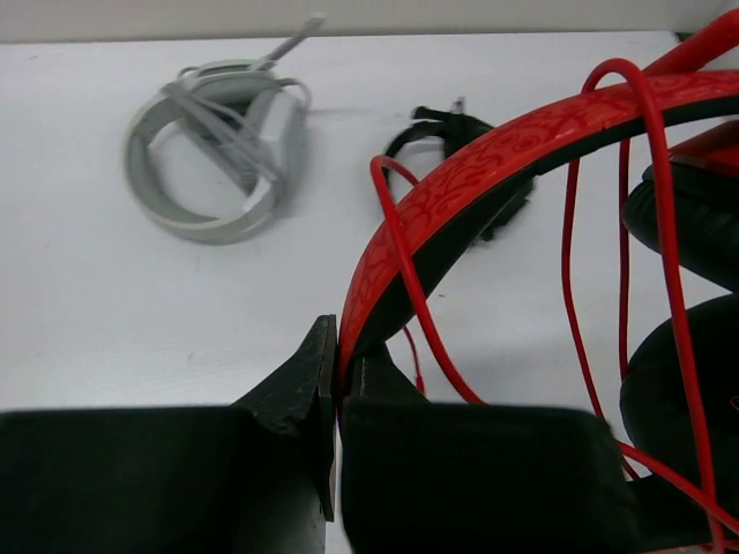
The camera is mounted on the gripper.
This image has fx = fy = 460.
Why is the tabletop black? It isn't; it's white.
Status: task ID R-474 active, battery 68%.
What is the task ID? R-474
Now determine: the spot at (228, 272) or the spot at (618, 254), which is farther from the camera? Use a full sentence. Of the spot at (228, 272) and the spot at (618, 254), the one farther from the camera is the spot at (618, 254).
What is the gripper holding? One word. Headphones
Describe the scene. A dark gripper is closed on the patterned headband of a pair of red and black headphones with red cables. Behind it, a grey headset with a bundled cable and a smaller black item lie on a white surface.
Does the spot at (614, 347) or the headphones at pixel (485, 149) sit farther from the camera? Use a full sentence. Looking at the spot at (614, 347) and the headphones at pixel (485, 149), the one further back is the spot at (614, 347).
